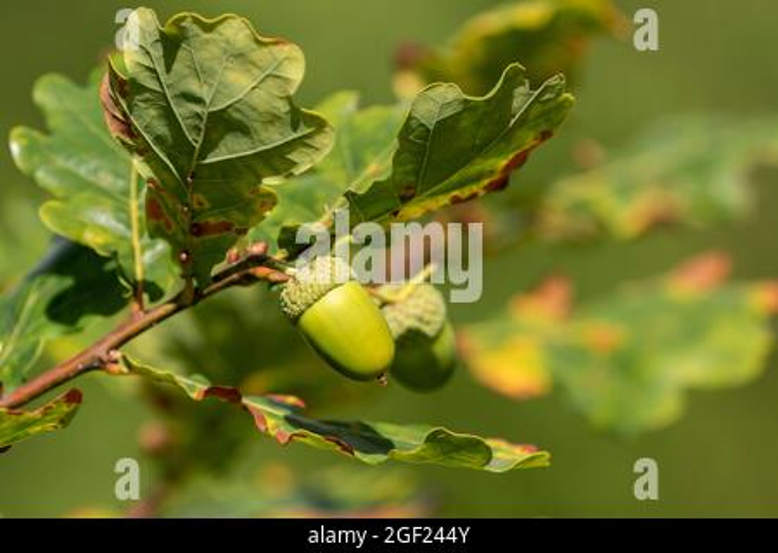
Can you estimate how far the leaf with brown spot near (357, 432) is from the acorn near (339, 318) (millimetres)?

Approximately 29 millimetres

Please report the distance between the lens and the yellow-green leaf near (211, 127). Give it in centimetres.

Approximately 36.2 centimetres

